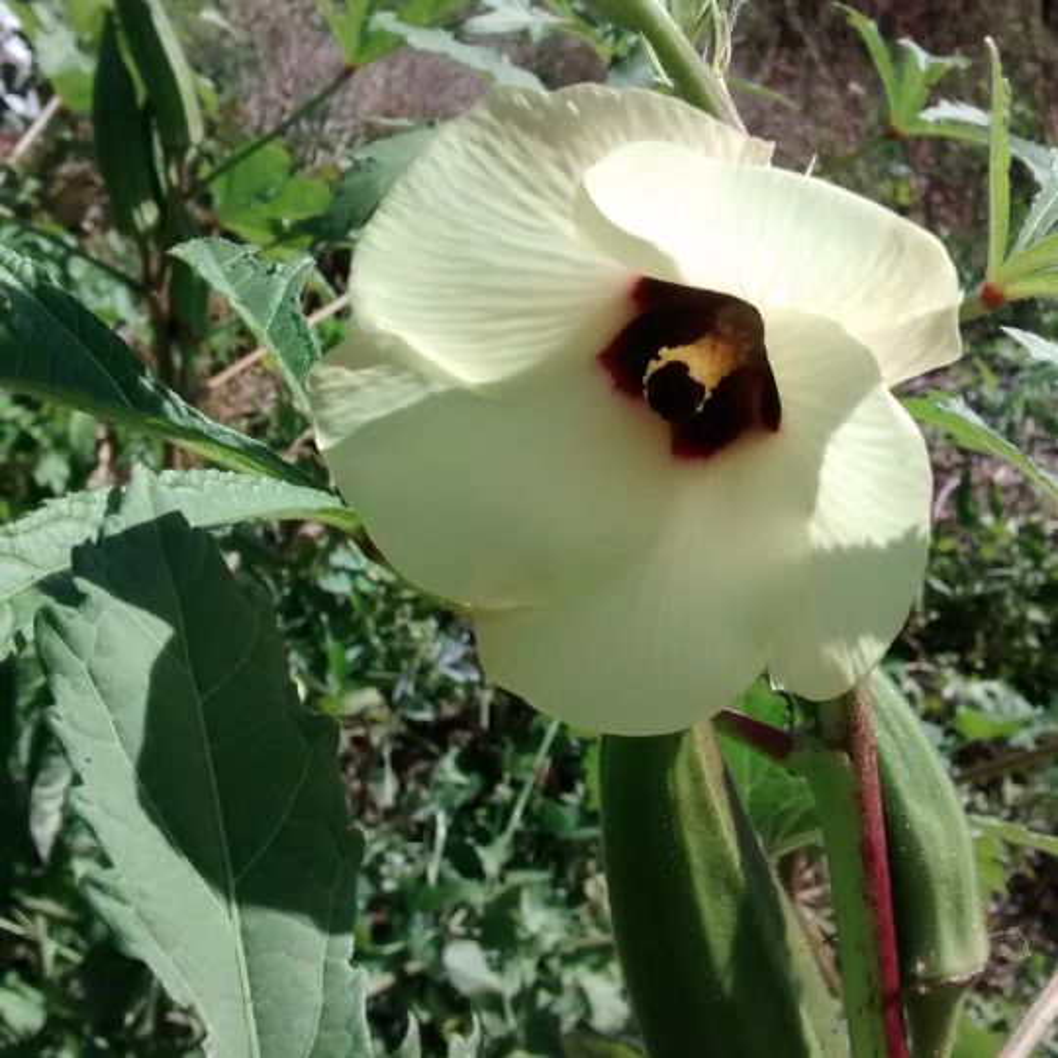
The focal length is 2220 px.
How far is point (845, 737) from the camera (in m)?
0.266
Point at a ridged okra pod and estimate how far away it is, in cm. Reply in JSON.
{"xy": [925, 872], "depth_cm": 29.4}
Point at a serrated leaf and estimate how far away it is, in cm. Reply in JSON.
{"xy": [261, 302], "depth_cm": 32.7}
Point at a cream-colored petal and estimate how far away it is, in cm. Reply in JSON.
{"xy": [698, 567], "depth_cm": 26.5}
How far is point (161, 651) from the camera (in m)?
0.258
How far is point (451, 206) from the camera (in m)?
0.247
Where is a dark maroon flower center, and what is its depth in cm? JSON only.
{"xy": [696, 365], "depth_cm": 27.4}
